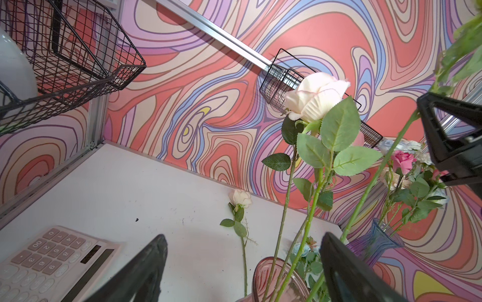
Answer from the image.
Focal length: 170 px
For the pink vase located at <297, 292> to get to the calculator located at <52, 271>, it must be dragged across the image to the left.
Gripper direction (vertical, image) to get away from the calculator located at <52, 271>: up.
